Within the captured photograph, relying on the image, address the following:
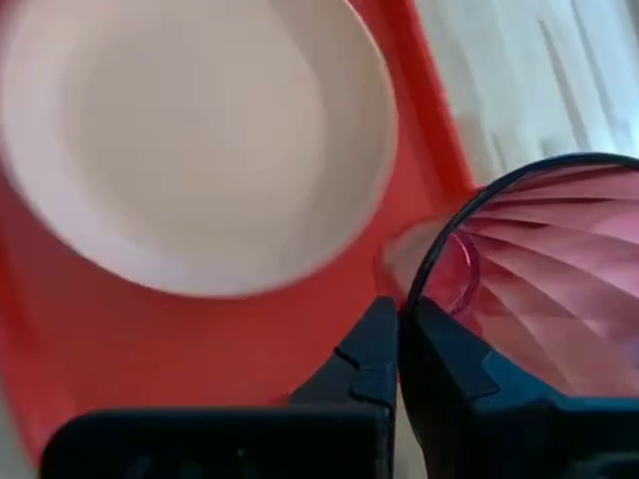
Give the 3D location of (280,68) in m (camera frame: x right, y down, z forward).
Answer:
(-0.029, -0.132, 0.337)

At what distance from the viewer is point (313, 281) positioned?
34.3 centimetres

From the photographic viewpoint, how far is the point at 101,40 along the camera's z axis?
31.0cm

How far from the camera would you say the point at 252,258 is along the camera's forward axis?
31.7cm

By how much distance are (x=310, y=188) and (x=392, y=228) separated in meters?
0.076

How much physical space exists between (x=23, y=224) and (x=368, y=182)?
0.237 m

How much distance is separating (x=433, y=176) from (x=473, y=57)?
4.72 inches

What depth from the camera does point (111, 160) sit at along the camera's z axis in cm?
31.2

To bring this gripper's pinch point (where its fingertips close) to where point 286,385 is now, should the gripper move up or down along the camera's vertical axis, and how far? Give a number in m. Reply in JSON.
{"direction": "down", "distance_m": 0.094}

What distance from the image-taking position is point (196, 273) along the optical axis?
302 millimetres

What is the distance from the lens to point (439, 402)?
7.1 centimetres

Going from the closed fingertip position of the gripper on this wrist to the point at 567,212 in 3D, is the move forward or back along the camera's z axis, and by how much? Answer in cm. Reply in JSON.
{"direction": "forward", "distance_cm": 2.3}

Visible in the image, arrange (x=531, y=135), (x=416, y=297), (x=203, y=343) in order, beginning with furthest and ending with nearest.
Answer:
1. (x=531, y=135)
2. (x=203, y=343)
3. (x=416, y=297)

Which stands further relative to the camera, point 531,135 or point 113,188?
point 531,135

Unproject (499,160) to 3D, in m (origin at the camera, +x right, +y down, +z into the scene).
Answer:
(0.166, -0.073, 0.382)

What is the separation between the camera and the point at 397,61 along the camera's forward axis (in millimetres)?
362

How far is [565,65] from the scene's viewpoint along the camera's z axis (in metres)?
0.400

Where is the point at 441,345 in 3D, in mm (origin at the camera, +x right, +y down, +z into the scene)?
(22, 19, 75)

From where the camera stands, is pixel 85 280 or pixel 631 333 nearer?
pixel 631 333

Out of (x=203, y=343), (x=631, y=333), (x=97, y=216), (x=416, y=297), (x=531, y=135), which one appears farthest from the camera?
(x=531, y=135)

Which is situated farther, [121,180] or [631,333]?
[121,180]

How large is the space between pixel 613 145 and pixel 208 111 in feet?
1.267

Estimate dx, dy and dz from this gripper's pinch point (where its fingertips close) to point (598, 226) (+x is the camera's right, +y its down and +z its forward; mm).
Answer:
(68, -22, 22)

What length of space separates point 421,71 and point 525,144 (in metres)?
0.125

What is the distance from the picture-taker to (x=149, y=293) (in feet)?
1.051

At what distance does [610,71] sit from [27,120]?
504mm

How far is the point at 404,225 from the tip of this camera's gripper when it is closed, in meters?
0.259
